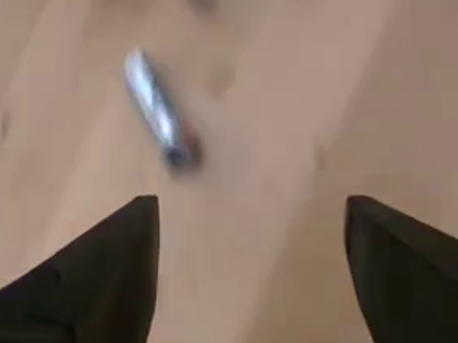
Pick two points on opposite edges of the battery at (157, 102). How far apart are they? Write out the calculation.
Actual size: about 5.8 cm
Edges: (131, 52), (191, 168)
Size in the image = sqrt((191 - 131)^2 + (168 - 52)^2) = 131 px
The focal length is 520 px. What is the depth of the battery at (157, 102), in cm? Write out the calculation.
Depth = focal length * actual size / size in the image = 520 * 5.8 / 131 = 23.0 cm
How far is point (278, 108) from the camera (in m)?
0.219
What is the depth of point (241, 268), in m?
0.214
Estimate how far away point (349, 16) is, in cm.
21.8
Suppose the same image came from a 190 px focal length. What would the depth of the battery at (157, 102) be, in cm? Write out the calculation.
Depth = focal length * actual size / size in the image = 190 * 5.8 / 131 = 8.4 cm
